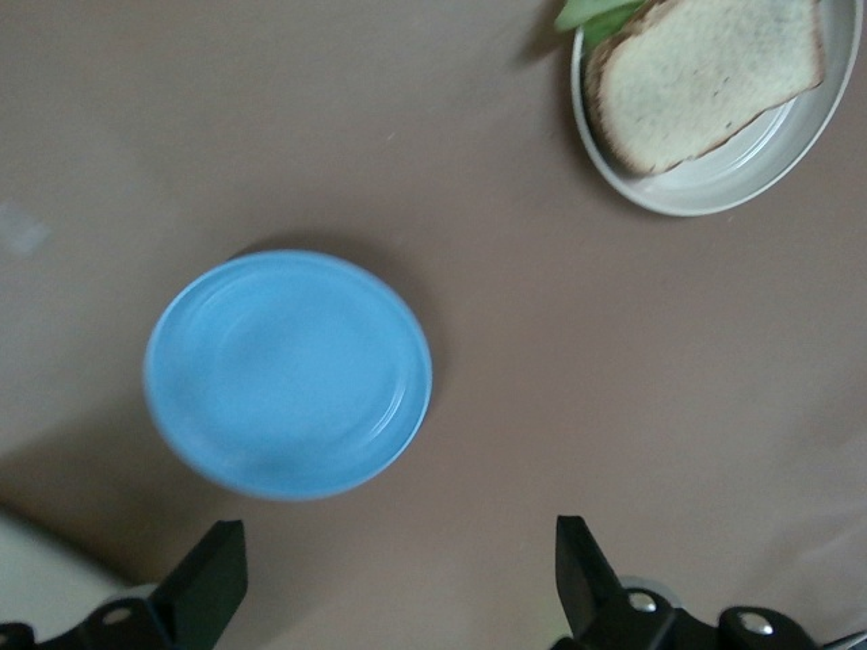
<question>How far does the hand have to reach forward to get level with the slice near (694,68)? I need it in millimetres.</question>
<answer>About 199 millimetres along the axis.</answer>
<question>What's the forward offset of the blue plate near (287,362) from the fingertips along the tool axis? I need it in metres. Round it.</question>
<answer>0.23 metres in the pointing direction.</answer>
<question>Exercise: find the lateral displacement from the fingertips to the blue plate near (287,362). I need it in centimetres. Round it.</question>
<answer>Should be 10 centimetres to the left.</answer>
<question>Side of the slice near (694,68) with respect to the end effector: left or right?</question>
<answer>Right, judging by the image.</answer>
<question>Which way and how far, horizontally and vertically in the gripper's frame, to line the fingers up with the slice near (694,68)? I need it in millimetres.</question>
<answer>It's 179 millimetres to the right and 219 millimetres up.</answer>
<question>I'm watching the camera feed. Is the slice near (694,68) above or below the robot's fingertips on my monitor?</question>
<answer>In the picture, the slice near (694,68) is above the robot's fingertips.</answer>
